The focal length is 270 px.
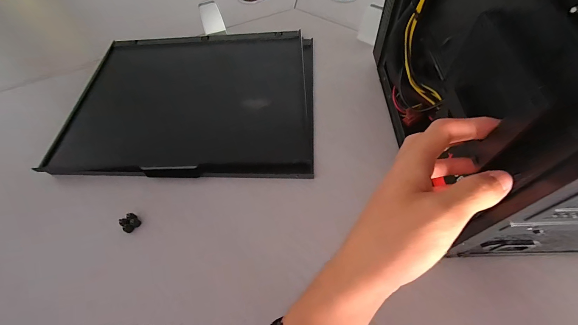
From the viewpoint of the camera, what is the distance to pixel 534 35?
0.168 m

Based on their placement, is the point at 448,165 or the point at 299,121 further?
the point at 299,121

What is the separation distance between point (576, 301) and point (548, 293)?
26 millimetres

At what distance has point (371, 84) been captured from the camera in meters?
0.430

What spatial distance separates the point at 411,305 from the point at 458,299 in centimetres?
4.8

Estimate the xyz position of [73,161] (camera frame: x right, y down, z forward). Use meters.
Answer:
(-0.306, -0.001, 0.378)

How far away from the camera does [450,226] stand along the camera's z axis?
0.146 meters

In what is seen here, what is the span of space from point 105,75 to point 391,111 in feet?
1.611

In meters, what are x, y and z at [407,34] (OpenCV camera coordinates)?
(0.143, -0.154, 0.321)

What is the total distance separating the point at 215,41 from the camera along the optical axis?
517mm

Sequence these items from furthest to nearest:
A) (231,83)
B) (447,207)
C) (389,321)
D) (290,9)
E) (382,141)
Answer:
(290,9) > (231,83) > (382,141) > (389,321) > (447,207)

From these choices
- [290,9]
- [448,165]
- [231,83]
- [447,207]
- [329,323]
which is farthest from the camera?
[290,9]

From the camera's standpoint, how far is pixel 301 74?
45.0cm

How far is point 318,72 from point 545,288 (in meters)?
0.402

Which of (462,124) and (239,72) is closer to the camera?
(462,124)

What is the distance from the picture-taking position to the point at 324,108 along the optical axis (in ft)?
1.373

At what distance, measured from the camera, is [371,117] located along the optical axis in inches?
15.53

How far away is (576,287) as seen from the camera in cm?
26.8

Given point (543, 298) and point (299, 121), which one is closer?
point (543, 298)

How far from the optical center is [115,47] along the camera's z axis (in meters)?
0.524

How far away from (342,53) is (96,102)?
0.430 meters

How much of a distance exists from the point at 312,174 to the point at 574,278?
0.293m

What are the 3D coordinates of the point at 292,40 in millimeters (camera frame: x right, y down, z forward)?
(6, -227, 497)
